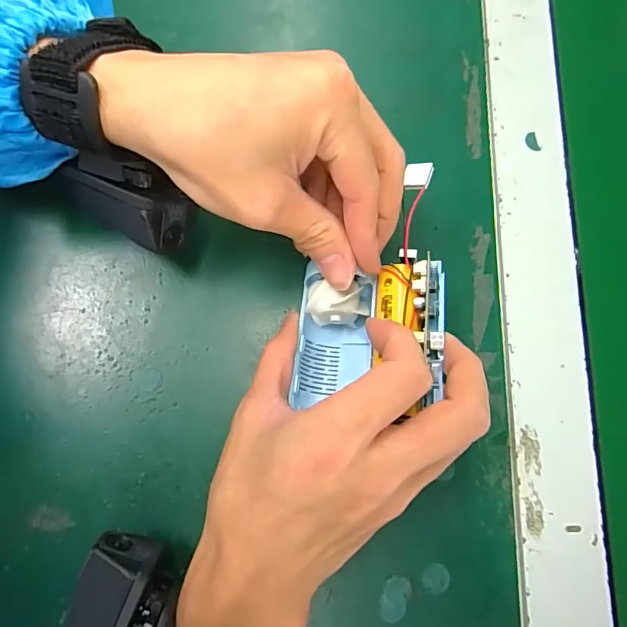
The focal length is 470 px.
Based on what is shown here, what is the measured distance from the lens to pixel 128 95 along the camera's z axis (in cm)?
17.2

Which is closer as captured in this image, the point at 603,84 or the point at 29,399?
the point at 29,399

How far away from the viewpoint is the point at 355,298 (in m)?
0.22

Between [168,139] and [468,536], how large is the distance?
0.22 metres

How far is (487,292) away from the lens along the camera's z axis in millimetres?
256

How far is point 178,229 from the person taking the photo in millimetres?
223

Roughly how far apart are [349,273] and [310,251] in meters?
0.02

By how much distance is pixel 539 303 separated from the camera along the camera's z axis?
0.25m

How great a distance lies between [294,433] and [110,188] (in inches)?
5.45

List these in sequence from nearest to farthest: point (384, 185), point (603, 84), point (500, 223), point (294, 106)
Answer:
1. point (294, 106)
2. point (384, 185)
3. point (500, 223)
4. point (603, 84)

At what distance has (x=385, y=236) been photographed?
0.723 ft

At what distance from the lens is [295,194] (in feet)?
0.62

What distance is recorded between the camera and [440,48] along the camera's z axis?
0.29 meters

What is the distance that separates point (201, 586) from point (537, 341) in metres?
0.20

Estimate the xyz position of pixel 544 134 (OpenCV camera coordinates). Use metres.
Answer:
(0.136, -0.105, 0.275)

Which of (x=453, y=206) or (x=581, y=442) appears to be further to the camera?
(x=453, y=206)

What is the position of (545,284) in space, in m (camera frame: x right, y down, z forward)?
(0.126, -0.016, 0.254)

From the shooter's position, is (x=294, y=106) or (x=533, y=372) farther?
(x=533, y=372)

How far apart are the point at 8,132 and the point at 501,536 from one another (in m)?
0.29

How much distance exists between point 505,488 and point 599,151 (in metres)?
1.41

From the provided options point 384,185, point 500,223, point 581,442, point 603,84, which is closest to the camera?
point 384,185

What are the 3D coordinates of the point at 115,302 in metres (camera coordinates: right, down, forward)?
(-0.109, -0.006, 0.256)

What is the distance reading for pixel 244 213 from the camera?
184mm
